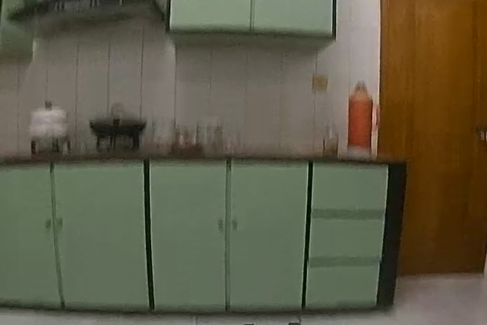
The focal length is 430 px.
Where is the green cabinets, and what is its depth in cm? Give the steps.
Location: (199, 232)
Opposite edges: (186, 311), (188, 161)
Size in pixels = sqrt((188 - 186)^2 + (311 - 161)^2) = 150 px
Physical size: about 71.4 cm
Depth = focal length * physical size / size in pixels = 430 * 71.4 / 150 = 204.7 cm
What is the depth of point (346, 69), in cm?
237.3
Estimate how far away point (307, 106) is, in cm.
239.9
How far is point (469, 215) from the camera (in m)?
2.671
